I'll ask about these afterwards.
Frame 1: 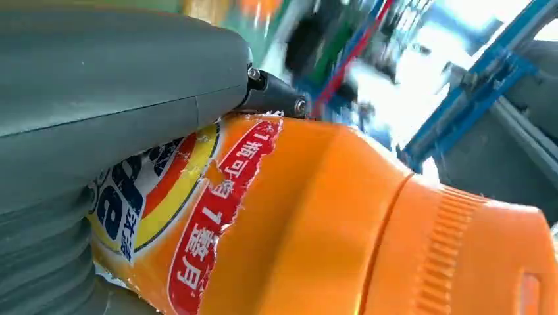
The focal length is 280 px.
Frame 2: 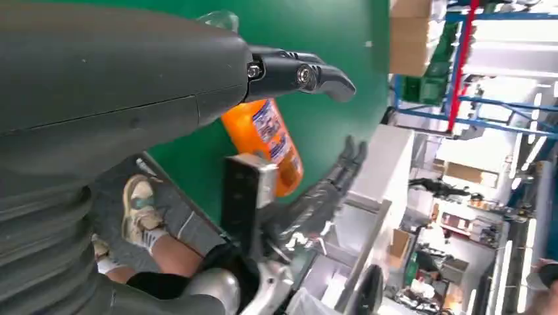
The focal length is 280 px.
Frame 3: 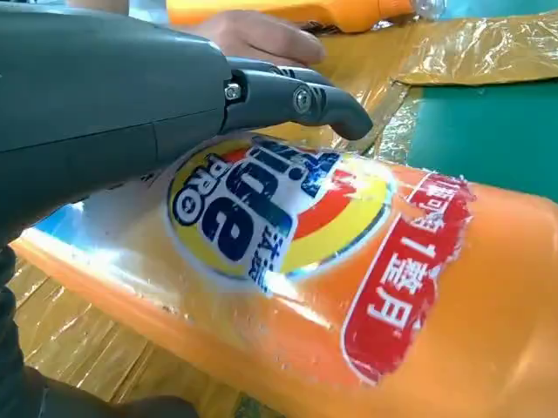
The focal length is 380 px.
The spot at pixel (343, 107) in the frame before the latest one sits 74.2 cm from the camera.
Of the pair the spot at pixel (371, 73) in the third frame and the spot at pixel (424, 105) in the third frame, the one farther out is the spot at pixel (371, 73) in the third frame.
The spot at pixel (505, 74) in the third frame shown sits 25.5 cm from the camera.
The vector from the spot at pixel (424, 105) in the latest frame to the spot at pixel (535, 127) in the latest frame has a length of 6.7 cm.
